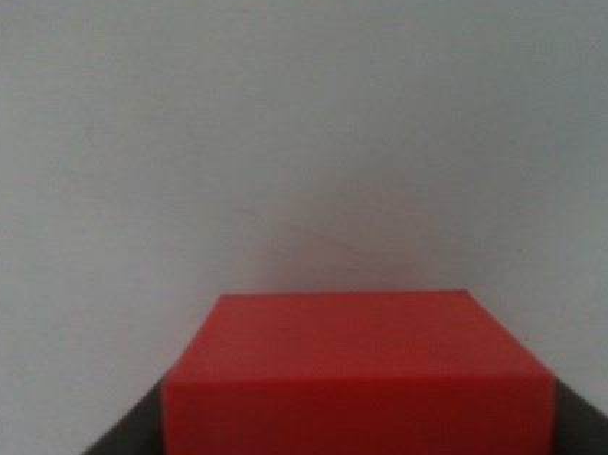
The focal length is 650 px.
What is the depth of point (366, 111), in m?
0.140
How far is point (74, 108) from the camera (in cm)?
13.5
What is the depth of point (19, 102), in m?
0.134
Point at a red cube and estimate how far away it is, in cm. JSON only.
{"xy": [350, 396], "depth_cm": 9.3}
